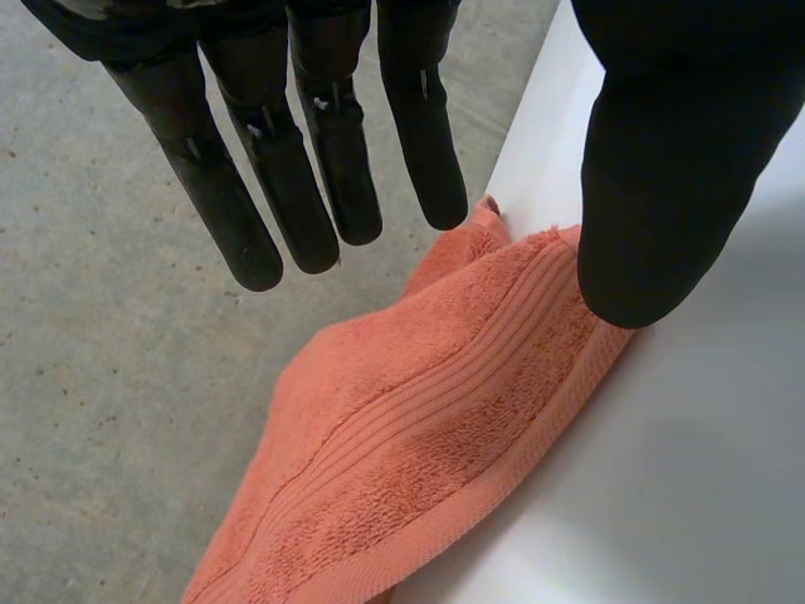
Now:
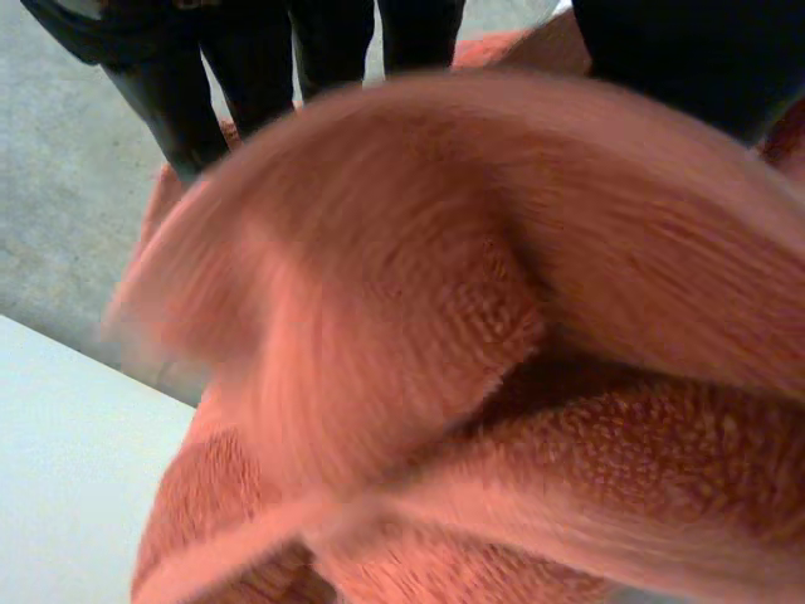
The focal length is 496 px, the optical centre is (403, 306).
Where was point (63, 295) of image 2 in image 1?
out of view
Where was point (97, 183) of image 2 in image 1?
[13, 421]
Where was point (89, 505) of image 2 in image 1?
out of view
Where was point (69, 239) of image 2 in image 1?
out of view
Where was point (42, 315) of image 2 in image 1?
out of view
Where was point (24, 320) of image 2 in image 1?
out of view
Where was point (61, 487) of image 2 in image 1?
out of view
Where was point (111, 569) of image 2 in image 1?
out of view
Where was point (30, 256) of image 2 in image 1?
out of view
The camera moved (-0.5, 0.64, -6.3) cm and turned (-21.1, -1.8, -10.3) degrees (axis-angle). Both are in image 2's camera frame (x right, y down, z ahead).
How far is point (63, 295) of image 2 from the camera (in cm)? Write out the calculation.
In image 1: out of view, so can't triangulate
Depth by eye ~ 43.9 cm
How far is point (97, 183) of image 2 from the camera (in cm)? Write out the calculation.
In image 1: (13, 421)
Lens distortion: small
Without the rotation = (13, 421) rotated by (21.1, 1.8, 10.3) degrees = (37, 167)
Parallax in x = 37 - 97 = -60 px
Pixels from centre = 37 - 403 = -366 px
Depth = (focal length * move right - pixels from centre * move ahead) / parallax = (496 * (-0.5) - (-366) * (-6.3)) / (-60) = (-248 - 2305.8) / (-60) = -2553.8 / (-60) = 42.6 cm
